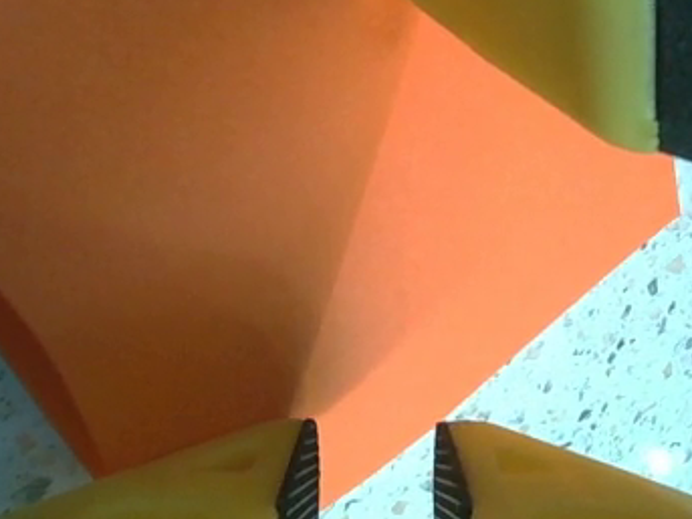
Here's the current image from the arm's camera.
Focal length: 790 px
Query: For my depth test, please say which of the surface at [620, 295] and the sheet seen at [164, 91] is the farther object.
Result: surface at [620, 295]
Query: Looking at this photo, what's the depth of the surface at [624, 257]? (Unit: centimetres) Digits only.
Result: 13.0
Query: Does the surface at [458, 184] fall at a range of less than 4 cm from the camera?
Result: No
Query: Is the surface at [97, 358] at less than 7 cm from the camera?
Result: No
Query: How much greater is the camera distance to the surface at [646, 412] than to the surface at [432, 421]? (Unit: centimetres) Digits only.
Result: 3.3
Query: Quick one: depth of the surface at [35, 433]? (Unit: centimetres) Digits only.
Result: 8.6
